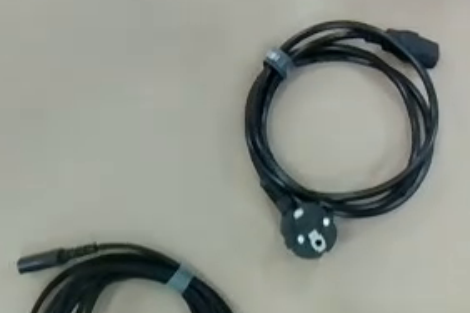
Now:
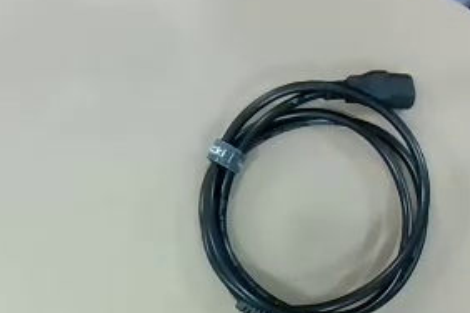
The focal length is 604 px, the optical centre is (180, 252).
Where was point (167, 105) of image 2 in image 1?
[239, 19]
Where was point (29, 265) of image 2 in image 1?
[94, 113]
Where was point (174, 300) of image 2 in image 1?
[209, 167]
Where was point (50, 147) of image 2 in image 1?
[137, 28]
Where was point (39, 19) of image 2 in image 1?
out of view
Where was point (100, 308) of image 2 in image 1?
[146, 160]
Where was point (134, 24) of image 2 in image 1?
out of view
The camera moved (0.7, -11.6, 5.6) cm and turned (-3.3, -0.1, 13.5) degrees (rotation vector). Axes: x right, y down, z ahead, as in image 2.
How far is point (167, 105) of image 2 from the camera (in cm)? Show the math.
Match in image 1: (239, 19)
Lens distortion: too large to triangulate
Estimated depth ~ 36.8 cm
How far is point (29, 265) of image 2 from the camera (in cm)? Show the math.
Match in image 1: (94, 113)
Lens distortion: small
Corrected for the turn = (94, 113) rotated by (3.3, 0.1, -13.5) degrees = (59, 101)
Shift in y = 101 - 265 = -164 px
Pixels from centre = 101 - 252 = -151 px
Depth = (focal length * move down - pixels from centre * move ahead) / shift = (604 * (-11.6) - (-151) * 5.6) / (-164) = (-7006.4 - (-845.6)) / (-164) = -6160.8 / (-164) = 37.6 cm
